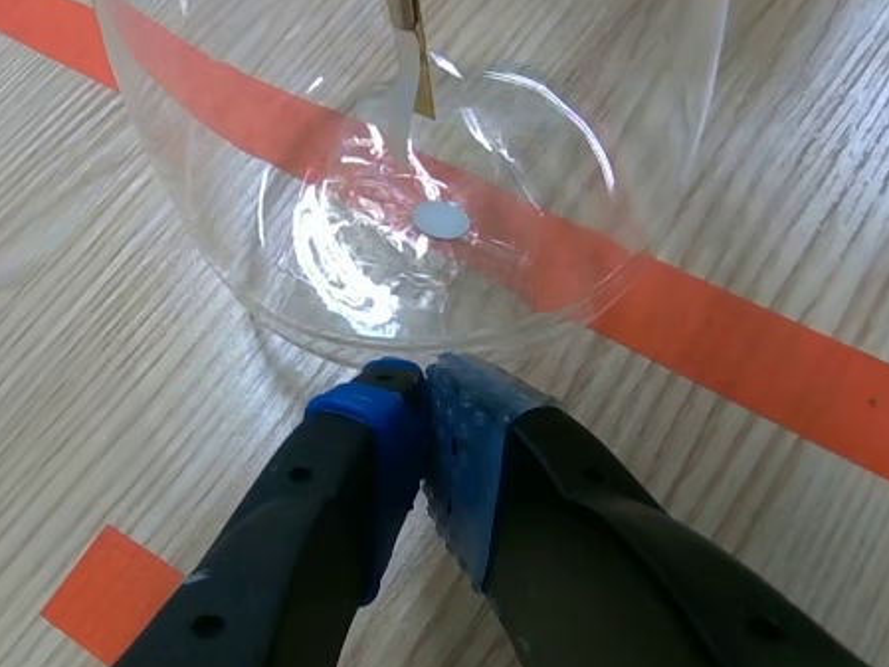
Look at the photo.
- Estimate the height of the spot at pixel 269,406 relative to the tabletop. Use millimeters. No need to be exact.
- 0 millimeters.
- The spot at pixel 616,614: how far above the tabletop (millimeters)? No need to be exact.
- 51 millimeters.
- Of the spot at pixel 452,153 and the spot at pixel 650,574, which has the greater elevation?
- The spot at pixel 650,574.
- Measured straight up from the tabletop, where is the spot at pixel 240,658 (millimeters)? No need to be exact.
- 71 millimeters.
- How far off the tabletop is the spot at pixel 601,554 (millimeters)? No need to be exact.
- 52 millimeters.
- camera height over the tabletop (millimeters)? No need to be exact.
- 135 millimeters.
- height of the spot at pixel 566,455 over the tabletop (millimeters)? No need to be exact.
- 46 millimeters.
